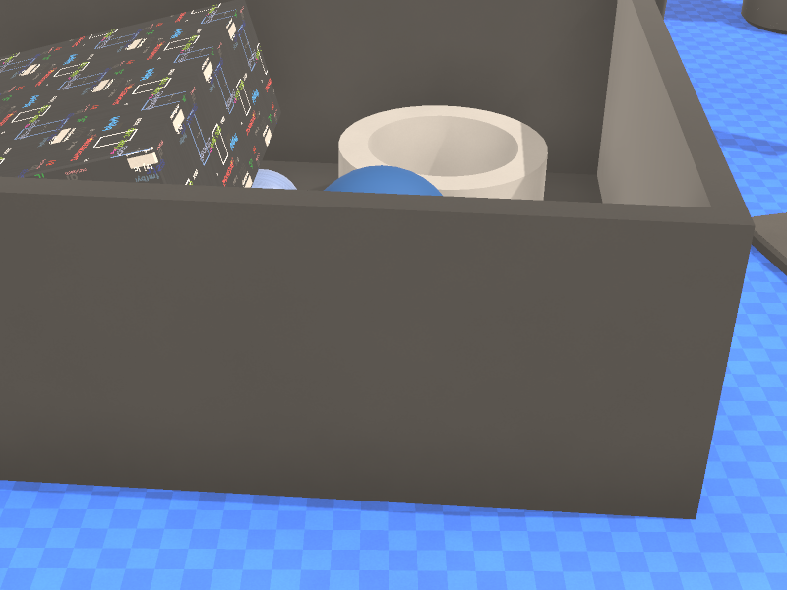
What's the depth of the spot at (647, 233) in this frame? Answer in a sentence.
The estimated depth of the spot at (647, 233) from the camera is 35.5 cm.
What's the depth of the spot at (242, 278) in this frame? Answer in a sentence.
The estimated depth of the spot at (242, 278) from the camera is 37.4 cm.
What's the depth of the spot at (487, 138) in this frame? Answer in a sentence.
The estimated depth of the spot at (487, 138) from the camera is 60.3 cm.
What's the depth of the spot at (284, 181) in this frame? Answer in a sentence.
The estimated depth of the spot at (284, 181) from the camera is 56.2 cm.
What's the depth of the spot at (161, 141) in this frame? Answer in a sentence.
The estimated depth of the spot at (161, 141) from the camera is 43.8 cm.
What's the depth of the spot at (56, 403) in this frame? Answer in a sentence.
The estimated depth of the spot at (56, 403) from the camera is 40.6 cm.
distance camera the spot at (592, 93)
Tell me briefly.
The scene depth at the spot at (592, 93) is 63.5 cm.
